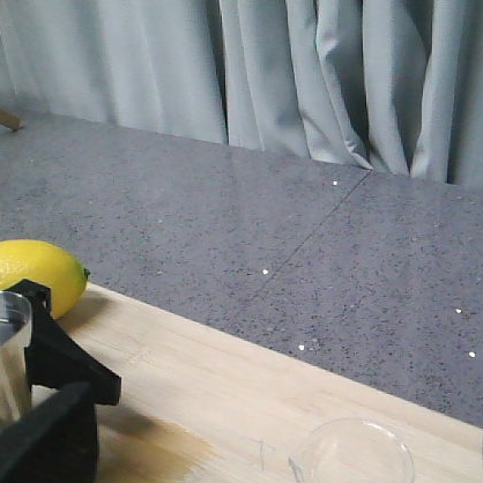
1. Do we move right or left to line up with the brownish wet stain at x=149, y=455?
left
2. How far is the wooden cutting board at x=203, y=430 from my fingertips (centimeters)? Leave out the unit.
23
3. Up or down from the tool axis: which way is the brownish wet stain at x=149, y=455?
down
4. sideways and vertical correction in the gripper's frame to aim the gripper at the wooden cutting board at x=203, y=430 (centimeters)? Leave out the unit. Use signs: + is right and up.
(-5, -14)
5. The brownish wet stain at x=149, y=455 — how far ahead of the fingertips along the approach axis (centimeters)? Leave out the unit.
16
